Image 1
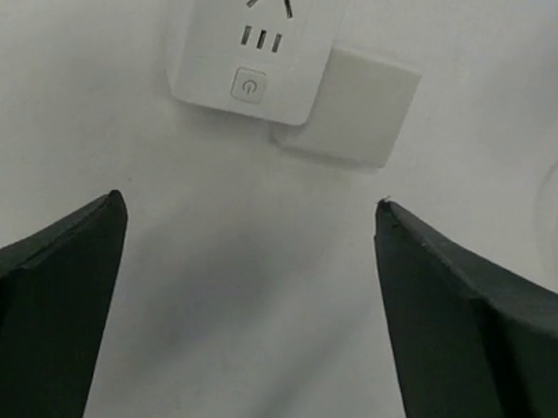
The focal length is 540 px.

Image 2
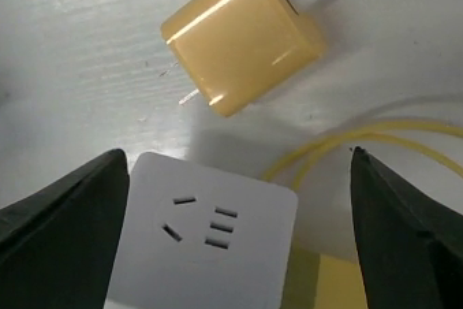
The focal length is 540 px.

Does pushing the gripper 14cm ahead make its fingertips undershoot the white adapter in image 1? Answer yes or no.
No.
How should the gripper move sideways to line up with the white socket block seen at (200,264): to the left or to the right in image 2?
Left.
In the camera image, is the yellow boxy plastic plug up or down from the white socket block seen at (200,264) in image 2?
Up.
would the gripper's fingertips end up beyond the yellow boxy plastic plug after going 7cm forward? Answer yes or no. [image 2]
Yes.
